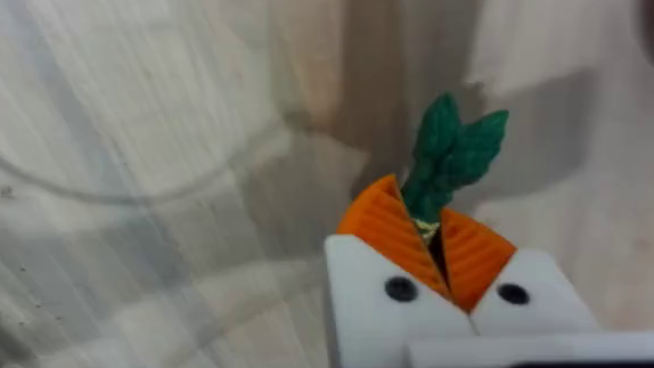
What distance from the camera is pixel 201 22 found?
168 mm

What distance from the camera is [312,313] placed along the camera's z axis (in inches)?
11.06

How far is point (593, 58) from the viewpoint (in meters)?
0.200

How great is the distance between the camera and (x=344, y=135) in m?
0.206

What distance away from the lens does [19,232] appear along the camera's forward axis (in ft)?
0.704

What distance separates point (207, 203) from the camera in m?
0.219

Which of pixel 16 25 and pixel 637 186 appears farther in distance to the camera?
pixel 637 186

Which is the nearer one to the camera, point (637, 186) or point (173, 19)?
point (173, 19)

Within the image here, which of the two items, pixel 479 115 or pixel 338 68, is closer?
pixel 338 68

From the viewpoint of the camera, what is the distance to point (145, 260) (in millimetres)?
236

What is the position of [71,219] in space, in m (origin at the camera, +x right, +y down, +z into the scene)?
(-0.135, 0.019, 0.214)

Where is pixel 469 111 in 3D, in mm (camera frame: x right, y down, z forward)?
(71, -36, 208)

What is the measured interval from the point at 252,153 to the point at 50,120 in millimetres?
91

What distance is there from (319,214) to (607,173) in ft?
0.550

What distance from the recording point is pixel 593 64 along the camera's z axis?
202 mm

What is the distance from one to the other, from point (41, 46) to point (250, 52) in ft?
0.275

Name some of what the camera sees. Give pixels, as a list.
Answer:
- vegetable (452,152)

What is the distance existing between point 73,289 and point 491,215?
0.253 metres
